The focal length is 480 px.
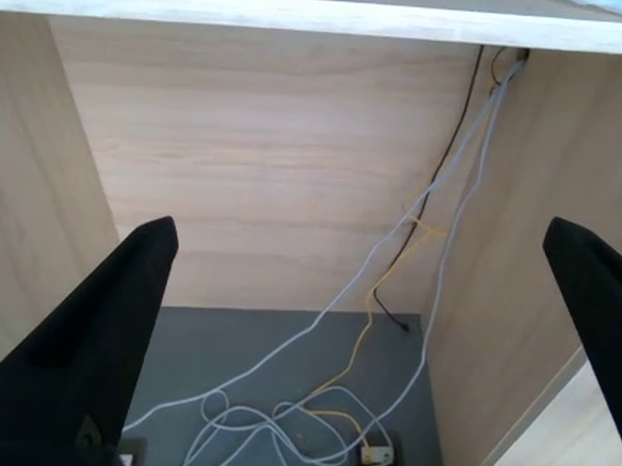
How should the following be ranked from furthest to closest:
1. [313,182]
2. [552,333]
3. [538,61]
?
[313,182]
[538,61]
[552,333]

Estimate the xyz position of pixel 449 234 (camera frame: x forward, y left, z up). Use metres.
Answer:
(1.047, -0.295, -0.008)

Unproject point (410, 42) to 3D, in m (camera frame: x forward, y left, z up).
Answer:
(0.794, -0.158, 0.296)

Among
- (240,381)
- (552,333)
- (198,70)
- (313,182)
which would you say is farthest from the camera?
(240,381)

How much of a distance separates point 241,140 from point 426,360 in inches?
25.93

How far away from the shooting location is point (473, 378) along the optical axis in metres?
0.885

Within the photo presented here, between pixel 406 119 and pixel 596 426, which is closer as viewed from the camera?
pixel 596 426

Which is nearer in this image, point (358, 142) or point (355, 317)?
point (358, 142)

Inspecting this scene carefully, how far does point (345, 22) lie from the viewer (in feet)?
0.957

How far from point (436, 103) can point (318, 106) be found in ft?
0.661

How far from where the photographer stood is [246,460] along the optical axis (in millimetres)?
1013

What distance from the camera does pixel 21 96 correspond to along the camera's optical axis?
727mm

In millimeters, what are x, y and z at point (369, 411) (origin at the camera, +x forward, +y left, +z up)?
(1074, -130, -396)

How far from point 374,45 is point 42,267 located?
2.049 feet

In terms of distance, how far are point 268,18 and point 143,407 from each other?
39.45 inches

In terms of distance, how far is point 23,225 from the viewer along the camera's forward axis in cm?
74.1

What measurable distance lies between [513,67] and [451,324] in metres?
0.505

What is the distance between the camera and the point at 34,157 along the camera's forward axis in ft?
2.491

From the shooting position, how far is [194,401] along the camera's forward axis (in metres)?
1.091

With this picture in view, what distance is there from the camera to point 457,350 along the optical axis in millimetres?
971

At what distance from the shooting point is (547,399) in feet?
2.097

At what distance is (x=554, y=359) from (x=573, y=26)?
0.473 m

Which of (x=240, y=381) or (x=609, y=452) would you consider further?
(x=240, y=381)
